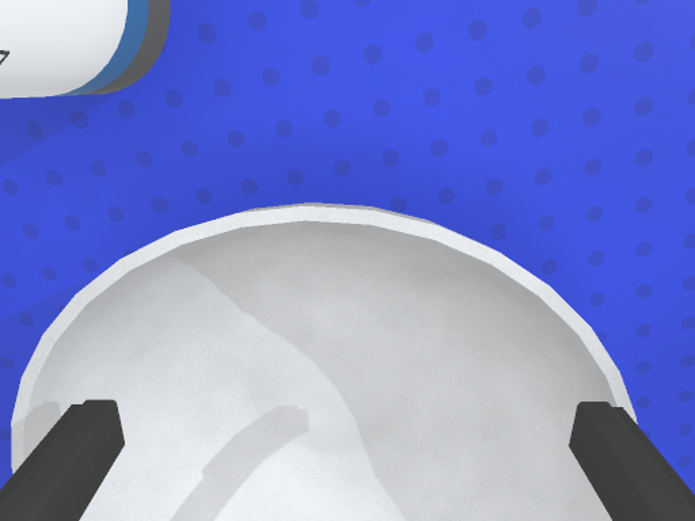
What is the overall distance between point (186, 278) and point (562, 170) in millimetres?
117

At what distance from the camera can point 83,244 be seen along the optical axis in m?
0.161

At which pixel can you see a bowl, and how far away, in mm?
[325, 375], 171 mm

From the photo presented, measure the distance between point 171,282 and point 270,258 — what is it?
0.029m

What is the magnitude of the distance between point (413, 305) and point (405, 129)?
0.056m

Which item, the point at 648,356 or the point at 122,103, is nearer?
the point at 122,103

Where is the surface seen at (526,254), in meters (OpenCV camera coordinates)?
(0.058, -0.002, 0.158)

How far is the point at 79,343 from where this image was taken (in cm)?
12.0

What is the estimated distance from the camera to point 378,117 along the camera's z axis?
0.145 metres

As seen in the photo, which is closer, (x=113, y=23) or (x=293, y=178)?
(x=113, y=23)

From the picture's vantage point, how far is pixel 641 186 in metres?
0.150

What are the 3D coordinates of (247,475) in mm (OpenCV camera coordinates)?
(-37, 80, 179)

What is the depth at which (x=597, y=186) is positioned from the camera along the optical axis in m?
0.150

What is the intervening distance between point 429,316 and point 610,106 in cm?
8.3

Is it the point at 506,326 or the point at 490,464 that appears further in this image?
the point at 490,464

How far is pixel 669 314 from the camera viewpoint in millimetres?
164

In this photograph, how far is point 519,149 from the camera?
0.147m

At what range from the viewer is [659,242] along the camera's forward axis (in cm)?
15.6
